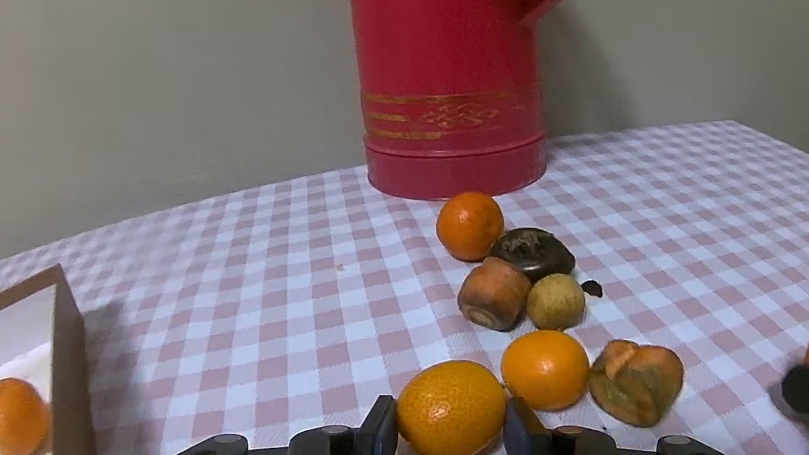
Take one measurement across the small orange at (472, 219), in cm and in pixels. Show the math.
Actual size ≈ 3.9 cm
Endpoints: (449, 252), (489, 196)
Size in pixels = sqrt((489 - 449)^2 + (252 - 196)^2) = 69 px
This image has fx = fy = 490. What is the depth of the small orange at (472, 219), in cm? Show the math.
Distance = focal length * actual size / size in pixels = 490 * 3.9 / 69 = 27.7 cm
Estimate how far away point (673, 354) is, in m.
0.162
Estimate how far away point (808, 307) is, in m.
0.221
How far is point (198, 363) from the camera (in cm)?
22.1
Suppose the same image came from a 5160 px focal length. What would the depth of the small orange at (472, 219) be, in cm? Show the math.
Distance = focal length * actual size / size in pixels = 5160 * 3.9 / 69 = 291.7 cm
